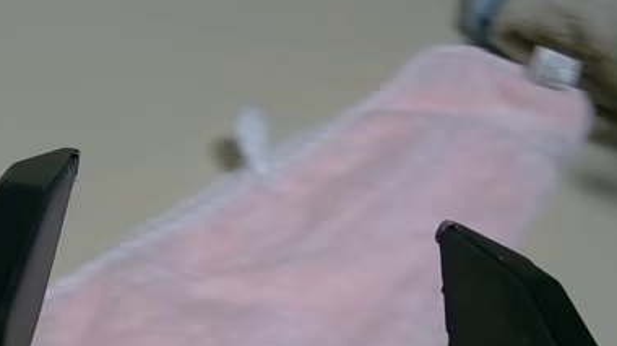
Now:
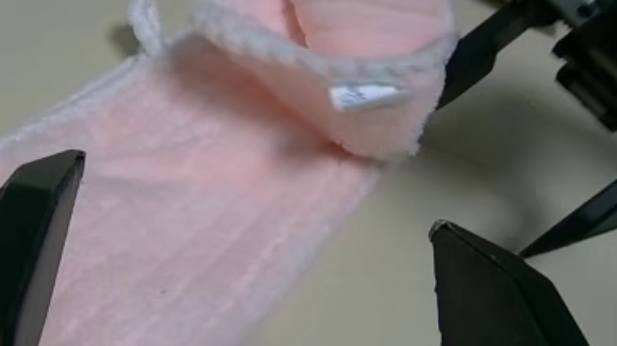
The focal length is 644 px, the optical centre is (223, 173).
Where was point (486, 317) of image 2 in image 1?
on the gripper
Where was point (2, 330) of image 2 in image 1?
on the gripper
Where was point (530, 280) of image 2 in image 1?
on the gripper
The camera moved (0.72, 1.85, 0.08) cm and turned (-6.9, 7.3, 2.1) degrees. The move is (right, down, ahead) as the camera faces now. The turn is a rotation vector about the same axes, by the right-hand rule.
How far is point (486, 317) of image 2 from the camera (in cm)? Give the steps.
Same point in image 1: it moves with the camera, so can't triangulate
Depth ≈ 10.5 cm
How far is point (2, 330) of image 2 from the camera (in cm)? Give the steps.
Same point in image 1: it moves with the camera, so can't triangulate
Depth ≈ 7.7 cm
